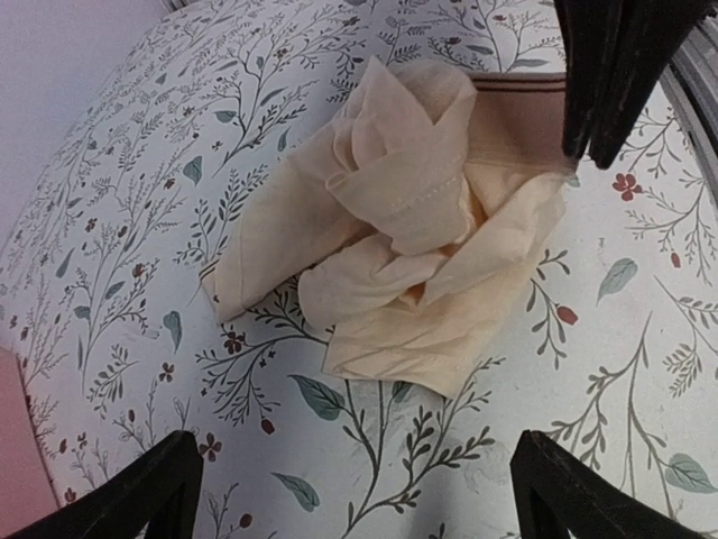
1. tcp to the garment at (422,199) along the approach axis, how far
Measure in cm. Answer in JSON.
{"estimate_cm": 4.9}
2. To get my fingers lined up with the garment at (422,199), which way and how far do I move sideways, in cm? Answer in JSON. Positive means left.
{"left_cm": -2.0}
